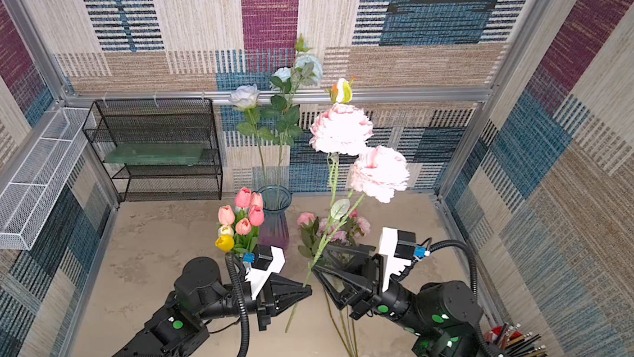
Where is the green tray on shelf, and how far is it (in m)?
(138, 153), 0.994 m
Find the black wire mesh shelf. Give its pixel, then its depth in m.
(150, 148), 1.078 m
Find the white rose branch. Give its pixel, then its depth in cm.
(274, 115), 89.8 cm
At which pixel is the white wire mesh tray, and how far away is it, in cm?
(23, 210), 73.1 cm
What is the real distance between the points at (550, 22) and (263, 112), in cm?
69.5
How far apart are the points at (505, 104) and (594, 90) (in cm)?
27.2
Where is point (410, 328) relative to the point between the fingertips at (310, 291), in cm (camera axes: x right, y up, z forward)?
14.5, -4.4, -7.8
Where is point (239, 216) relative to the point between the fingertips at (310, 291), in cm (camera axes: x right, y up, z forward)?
-14.0, 13.8, 15.3
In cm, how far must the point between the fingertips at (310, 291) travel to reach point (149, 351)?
28.2
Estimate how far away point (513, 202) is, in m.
0.92
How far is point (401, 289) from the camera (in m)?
0.53
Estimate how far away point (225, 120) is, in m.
1.04
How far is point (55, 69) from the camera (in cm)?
88.5
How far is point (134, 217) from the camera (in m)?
1.18
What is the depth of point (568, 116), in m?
0.74
